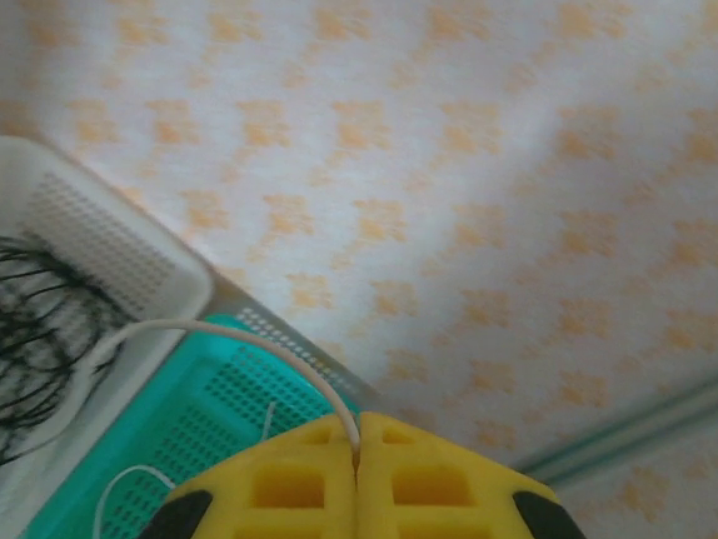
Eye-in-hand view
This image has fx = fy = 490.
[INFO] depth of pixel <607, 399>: 52.4 cm
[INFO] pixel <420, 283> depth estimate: 50.5 cm
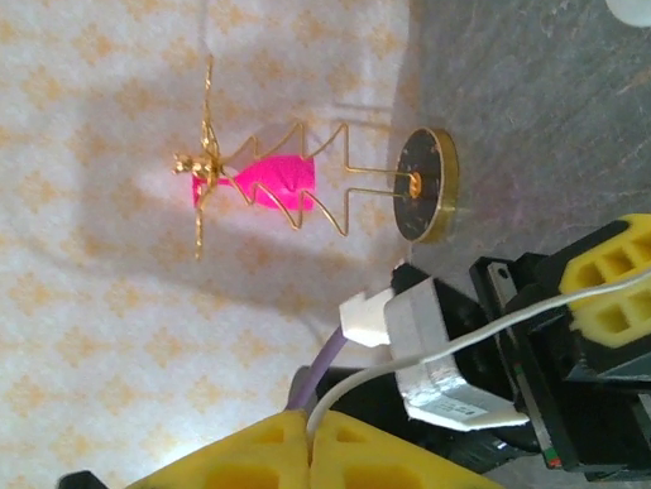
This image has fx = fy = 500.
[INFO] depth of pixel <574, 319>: 18.6 cm
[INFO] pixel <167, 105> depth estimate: 71.3 cm
